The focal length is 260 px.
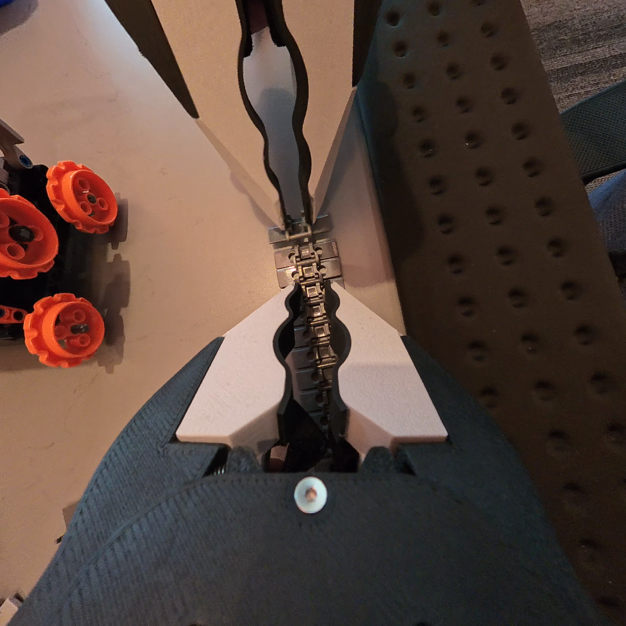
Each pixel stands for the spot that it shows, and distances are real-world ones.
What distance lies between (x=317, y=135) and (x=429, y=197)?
6.6 centimetres

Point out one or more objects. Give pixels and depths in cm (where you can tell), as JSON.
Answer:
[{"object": "tan table", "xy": [169, 152], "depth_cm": 18.3}, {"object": "dark studded panel", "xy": [491, 237], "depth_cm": 13.1}, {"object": "grey tread chain", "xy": [306, 260]}, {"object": "link", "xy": [298, 234], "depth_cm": 15.8}]

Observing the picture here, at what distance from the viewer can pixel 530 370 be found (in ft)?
0.397

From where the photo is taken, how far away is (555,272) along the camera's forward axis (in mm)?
126

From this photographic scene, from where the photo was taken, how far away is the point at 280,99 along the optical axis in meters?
0.178

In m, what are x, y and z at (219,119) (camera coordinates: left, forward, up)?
(0.037, 0.103, 0.076)

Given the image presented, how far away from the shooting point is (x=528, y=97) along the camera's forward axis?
13.9 centimetres

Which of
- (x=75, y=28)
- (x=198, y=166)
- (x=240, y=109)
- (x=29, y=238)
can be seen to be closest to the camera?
(x=240, y=109)

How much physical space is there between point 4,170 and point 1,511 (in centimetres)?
20.0

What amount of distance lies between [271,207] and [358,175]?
66 mm

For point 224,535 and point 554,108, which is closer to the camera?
point 224,535

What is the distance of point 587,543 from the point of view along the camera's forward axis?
0.358 ft

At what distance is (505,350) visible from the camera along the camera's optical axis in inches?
4.86

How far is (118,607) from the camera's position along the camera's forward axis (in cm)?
3.7

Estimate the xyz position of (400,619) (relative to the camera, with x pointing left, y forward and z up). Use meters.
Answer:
(-0.012, 0.036, -0.043)

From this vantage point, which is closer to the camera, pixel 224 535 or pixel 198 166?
pixel 224 535

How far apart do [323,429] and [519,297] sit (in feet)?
0.392

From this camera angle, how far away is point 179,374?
0.262 feet
